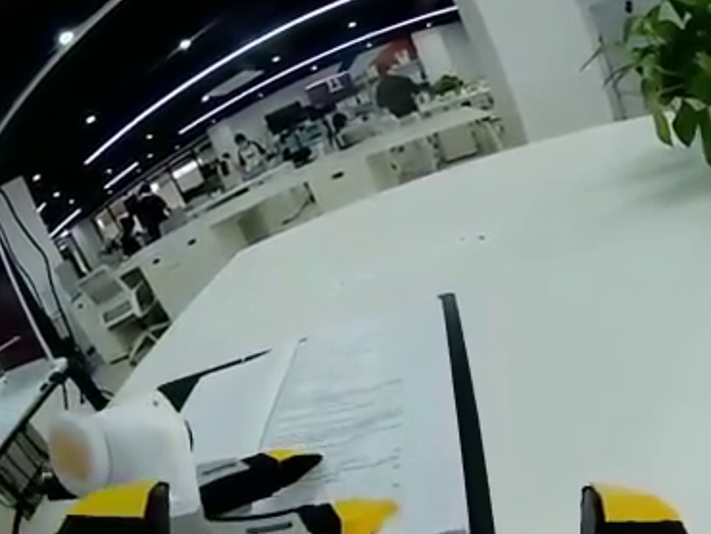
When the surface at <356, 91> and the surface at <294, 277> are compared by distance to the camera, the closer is the surface at <294, 277>.
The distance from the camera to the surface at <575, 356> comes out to 29.6 cm.
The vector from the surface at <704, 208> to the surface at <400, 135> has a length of 254.7 cm.
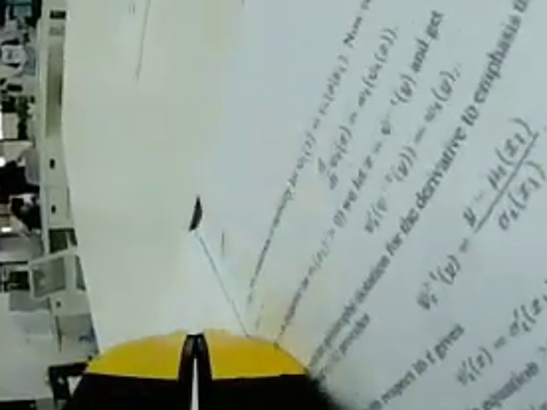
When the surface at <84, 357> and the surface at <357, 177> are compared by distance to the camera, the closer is the surface at <357, 177>.
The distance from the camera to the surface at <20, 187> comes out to 391.8 cm.
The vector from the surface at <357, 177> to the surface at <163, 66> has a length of 15.0 cm.
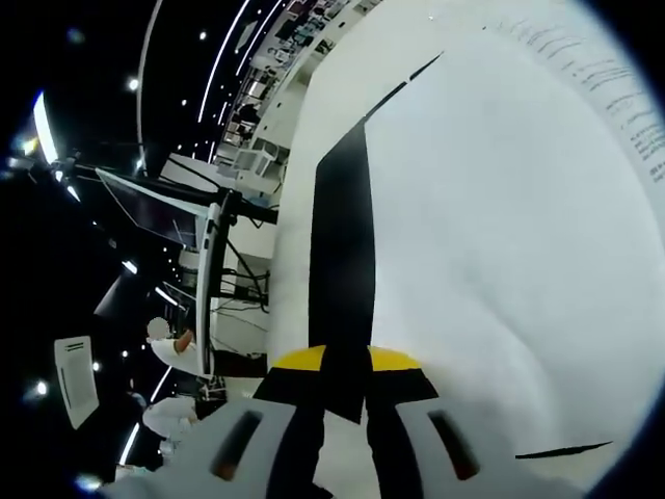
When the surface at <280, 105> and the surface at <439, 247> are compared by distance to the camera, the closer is the surface at <439, 247>.
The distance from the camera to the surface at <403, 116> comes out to 16.9 cm.
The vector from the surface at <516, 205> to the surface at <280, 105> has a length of 249.7 cm.
